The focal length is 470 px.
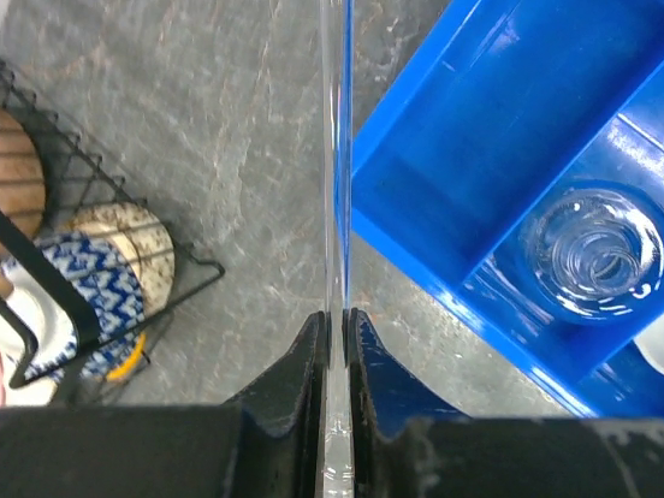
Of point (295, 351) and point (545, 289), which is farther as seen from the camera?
point (545, 289)

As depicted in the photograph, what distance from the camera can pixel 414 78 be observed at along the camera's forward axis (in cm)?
22.9

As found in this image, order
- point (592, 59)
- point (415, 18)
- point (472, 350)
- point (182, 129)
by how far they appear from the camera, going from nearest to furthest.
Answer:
1. point (592, 59)
2. point (415, 18)
3. point (472, 350)
4. point (182, 129)

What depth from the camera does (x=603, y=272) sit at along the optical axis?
0.742 feet

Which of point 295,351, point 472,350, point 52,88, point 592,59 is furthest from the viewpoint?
point 52,88

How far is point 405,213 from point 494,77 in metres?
0.100

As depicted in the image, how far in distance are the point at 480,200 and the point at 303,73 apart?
15.0cm

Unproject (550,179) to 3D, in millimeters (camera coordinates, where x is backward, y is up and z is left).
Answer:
(-252, 38, -118)

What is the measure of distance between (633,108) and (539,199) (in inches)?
3.60

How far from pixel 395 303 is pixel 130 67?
278mm

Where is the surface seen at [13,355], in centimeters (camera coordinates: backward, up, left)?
(-32.9, -7.4, 22.1)

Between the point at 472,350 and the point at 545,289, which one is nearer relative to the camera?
the point at 545,289

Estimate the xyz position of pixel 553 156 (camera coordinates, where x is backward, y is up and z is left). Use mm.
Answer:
(-286, 57, -136)

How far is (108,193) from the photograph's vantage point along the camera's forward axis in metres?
0.405

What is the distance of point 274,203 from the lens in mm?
359

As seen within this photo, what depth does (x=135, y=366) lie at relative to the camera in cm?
43.6

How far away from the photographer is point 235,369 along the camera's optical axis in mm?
401

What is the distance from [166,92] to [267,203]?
12.0 centimetres

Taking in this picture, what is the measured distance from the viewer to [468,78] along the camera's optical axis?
0.965 ft

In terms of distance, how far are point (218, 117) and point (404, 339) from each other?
218 millimetres

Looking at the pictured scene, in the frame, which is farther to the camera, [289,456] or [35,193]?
[35,193]

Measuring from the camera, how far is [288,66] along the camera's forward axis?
1.103ft

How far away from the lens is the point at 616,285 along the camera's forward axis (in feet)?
0.748
